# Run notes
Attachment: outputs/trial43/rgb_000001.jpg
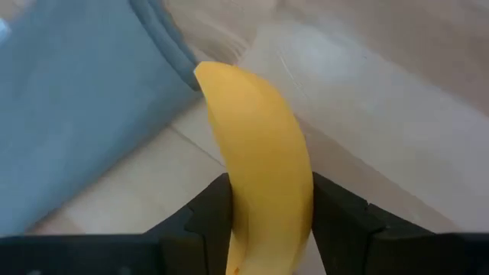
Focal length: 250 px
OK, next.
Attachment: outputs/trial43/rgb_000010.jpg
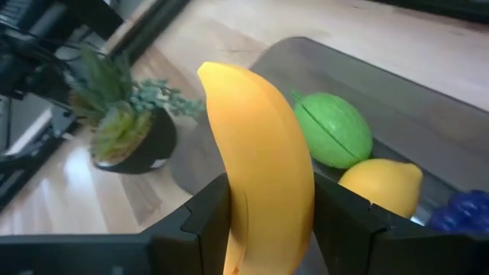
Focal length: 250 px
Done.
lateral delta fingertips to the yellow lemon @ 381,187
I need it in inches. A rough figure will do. right by 3
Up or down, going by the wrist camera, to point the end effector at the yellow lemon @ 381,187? down
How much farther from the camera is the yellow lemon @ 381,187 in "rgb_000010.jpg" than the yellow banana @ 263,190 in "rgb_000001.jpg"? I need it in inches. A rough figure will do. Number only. 3
